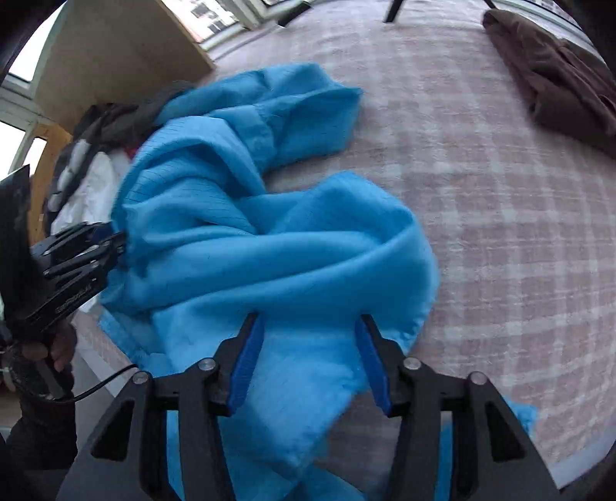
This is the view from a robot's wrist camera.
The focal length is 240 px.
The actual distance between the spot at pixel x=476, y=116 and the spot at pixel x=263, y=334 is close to 10.1 inches.
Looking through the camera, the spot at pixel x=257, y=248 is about 5.1 inches away.
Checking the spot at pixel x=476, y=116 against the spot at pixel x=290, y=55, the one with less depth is the spot at pixel x=476, y=116.
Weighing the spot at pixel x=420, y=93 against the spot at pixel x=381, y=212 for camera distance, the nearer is the spot at pixel x=381, y=212.
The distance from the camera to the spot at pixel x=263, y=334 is 5.0 inches.
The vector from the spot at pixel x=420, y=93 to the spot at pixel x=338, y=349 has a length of 9.5 inches.
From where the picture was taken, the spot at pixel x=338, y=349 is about 4.9 inches away.
